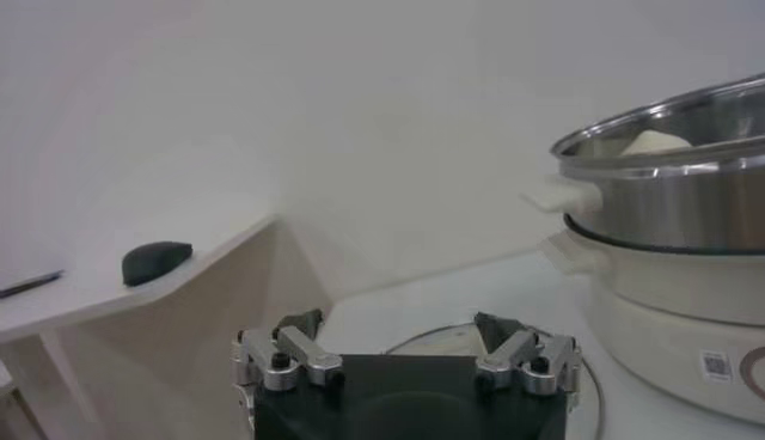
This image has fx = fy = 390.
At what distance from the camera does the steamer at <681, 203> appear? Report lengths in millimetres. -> It's about 272mm away.
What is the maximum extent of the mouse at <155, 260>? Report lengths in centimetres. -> That's around 9.6cm.
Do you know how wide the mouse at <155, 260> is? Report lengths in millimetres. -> I'd estimate 48mm.
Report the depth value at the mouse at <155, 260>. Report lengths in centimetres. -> Roughly 51.5cm from the viewpoint.
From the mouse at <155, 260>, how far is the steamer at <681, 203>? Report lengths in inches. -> Approximately 22.3in.
